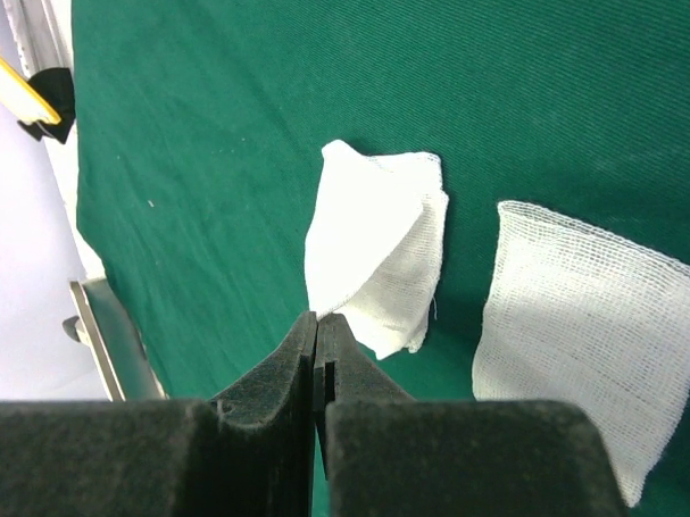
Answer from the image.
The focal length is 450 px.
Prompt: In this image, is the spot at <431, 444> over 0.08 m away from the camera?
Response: no

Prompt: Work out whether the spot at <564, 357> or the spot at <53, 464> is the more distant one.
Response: the spot at <564, 357>

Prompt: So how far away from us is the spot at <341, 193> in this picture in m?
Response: 0.147 m from the camera.

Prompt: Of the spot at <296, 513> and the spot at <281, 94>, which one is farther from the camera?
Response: The spot at <281, 94> is deeper.

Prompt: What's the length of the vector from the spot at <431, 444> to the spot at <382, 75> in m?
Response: Estimated: 0.120 m.

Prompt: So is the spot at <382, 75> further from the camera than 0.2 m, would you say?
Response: no

